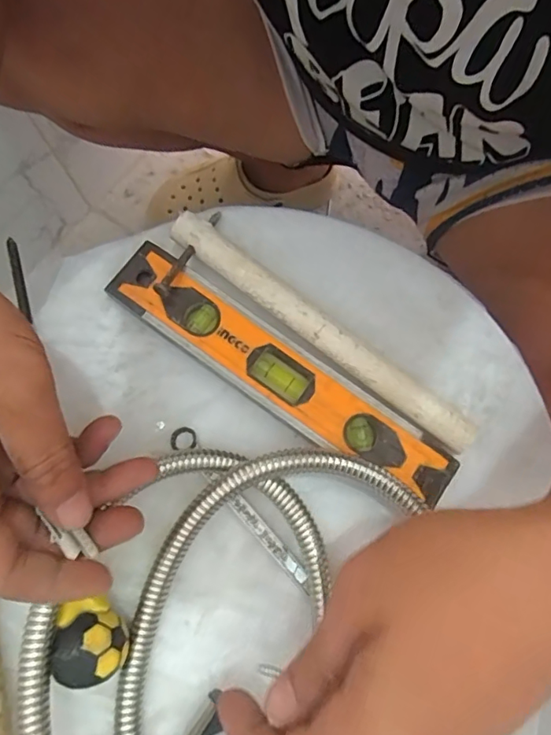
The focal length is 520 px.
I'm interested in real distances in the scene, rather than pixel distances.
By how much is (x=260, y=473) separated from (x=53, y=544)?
0.101 metres

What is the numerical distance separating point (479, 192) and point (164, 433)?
33.3cm

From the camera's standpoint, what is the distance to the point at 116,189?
0.773 meters

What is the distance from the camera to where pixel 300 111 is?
1.593 ft

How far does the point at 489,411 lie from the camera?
30.8 cm

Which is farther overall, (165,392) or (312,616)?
(165,392)

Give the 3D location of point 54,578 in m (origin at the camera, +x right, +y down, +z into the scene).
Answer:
(-0.089, 0.085, 0.210)

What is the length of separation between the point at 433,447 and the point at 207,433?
127 mm

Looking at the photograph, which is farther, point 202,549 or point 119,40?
point 119,40

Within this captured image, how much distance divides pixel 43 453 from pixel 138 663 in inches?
5.03

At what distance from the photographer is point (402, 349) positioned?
1.036 feet

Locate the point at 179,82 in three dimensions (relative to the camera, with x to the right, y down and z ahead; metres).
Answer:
(-0.080, -0.238, 0.435)

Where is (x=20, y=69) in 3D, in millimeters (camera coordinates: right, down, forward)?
(-174, -203, 356)

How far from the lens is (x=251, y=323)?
29.7cm

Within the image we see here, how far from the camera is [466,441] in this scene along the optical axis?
285mm

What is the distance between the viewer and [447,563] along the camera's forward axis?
0.170m

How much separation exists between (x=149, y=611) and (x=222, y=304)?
0.165 metres

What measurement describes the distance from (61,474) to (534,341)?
30.5cm

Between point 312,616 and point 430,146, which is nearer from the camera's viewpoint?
point 312,616

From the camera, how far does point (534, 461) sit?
0.979 feet

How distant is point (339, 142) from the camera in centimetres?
53.8

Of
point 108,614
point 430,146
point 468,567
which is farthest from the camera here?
point 430,146

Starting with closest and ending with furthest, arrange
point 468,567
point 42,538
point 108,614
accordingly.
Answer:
1. point 468,567
2. point 42,538
3. point 108,614
